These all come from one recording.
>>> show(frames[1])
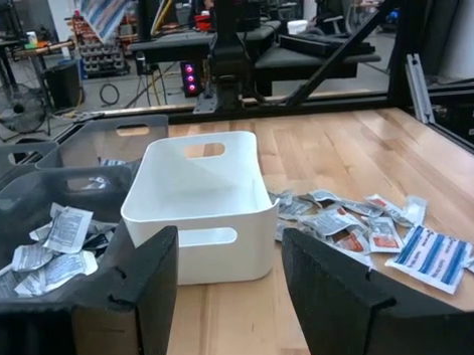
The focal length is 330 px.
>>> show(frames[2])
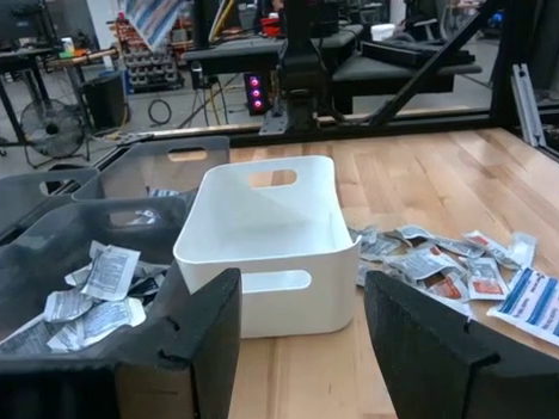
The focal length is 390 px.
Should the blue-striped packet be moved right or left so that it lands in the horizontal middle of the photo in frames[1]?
left
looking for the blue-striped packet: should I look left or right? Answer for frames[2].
right
